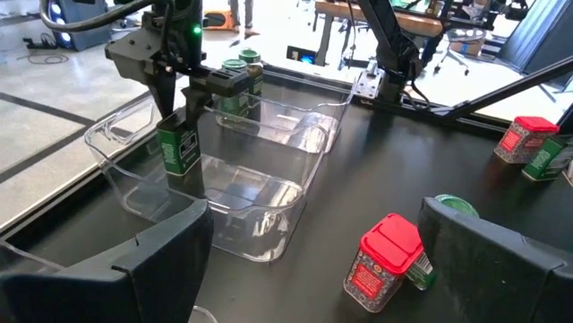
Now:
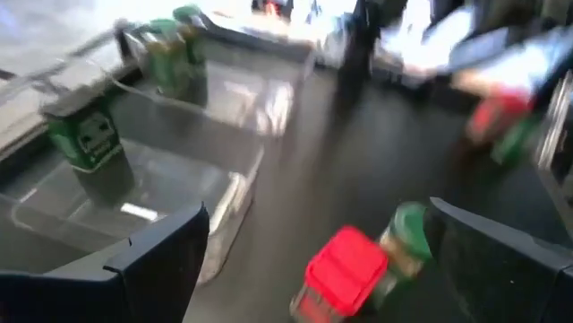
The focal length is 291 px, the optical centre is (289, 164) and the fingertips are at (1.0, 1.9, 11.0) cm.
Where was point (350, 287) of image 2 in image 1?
[398, 255]
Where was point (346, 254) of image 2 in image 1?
[393, 232]
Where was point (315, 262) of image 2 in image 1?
[368, 235]
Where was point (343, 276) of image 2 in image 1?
[391, 247]
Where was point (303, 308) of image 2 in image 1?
[356, 276]
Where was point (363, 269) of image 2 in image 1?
[407, 244]
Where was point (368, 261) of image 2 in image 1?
[411, 238]
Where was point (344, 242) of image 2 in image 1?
[391, 223]
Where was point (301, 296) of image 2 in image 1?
[355, 267]
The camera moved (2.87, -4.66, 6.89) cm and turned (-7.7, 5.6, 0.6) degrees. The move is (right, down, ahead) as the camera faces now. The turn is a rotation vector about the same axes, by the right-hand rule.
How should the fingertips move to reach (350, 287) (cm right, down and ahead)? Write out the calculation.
Same point in image 1: (398, 255)
Lens distortion: small
With the camera's turn undone = (398, 255) rotated by (7.7, -5.6, -0.6) degrees = (364, 211)
Disparity in y = 211 - 287 = -76 px
Pixels from centre = 211 - 164 = 47 px
Depth = (focal length × move down - pixels from centre × move ahead) / disparity = (291 × (-4.66) - 47 × 6.89) / (-76) = (-1356.06 - 323.83) / (-76) = -1679.89 / (-76) = 22.1 cm
Right of the camera = (x - centre x) × depth / focal length = (350 - 289) × 22.1 / 291 = 4.6 cm
Down from the camera = (y - centre y) × depth / focal length = (287 - 164) × 22.1 / 291 = 9.3 cm
Offset = (right, down, depth) - fingertips = (4.6, 9.3, 22.1) - (1.0, 1.9, 11.0) = (3.6, 7.4, 11.1) cm
Between the fingers? no
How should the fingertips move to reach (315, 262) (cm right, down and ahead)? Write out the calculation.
Same point in image 1: (368, 235)
Lens distortion: small
With the camera's turn undone = (368, 235) rotated by (7.7, -5.6, -0.6) degrees = (337, 193)
Disparity in y = 193 - 262 = -69 px
Pixels from centre = 193 - 164 = 29 px
Depth = (focal length × move down - pixels from centre × move ahead) / disparity = (291 × (-4.66) - 29 × 6.89) / (-69) = (-1356.06 - 199.81) / (-69) = -1555.87 / (-69) = 22.5 cm
Right of the camera = (x - centre x) × depth / focal length = (315 - 289) × 22.5 / 291 = 2.0 cm
Down from the camera = (y - centre y) × depth / focal length = (262 - 164) × 22.5 / 291 = 7.6 cm
Offset = (right, down, depth) - fingertips = (2.0, 7.6, 22.5) - (1.0, 1.9, 11.0) = (1.0, 5.7, 11.5) cm
Between the fingers? no
